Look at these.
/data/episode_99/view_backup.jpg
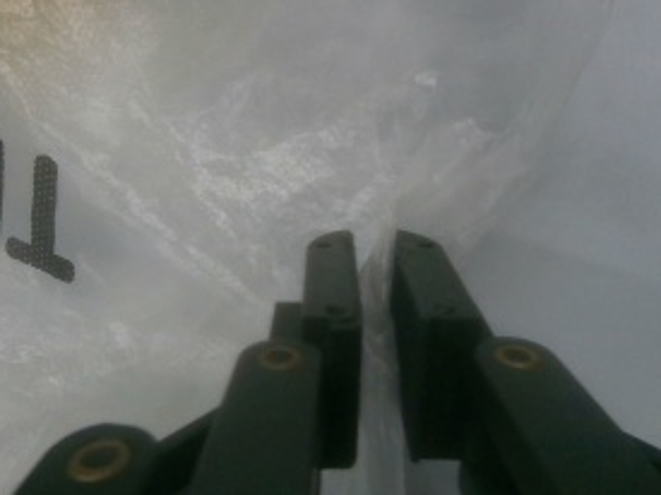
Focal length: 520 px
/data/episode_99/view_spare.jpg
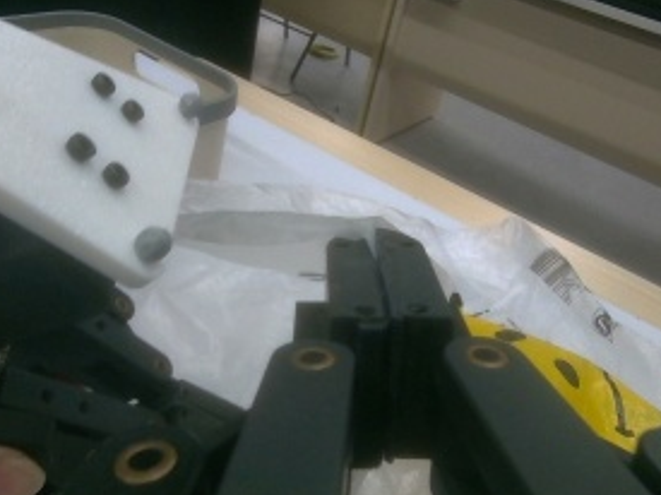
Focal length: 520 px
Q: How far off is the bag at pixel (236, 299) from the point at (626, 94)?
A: 145.0 cm
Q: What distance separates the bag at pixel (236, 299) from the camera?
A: 33.5 cm
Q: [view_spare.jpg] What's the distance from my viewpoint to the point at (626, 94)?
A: 141.2 cm
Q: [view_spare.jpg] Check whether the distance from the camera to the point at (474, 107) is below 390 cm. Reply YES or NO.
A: YES
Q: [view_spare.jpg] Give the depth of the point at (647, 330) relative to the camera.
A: 41.4 cm
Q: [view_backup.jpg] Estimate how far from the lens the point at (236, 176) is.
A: 13.8 cm
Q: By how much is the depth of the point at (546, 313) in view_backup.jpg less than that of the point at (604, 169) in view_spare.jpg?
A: 218.6 cm
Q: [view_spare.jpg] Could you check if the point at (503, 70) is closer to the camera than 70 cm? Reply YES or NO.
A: NO
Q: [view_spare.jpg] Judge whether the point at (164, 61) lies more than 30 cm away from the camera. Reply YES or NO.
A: YES
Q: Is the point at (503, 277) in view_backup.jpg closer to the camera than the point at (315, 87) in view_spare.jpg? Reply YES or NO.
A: YES
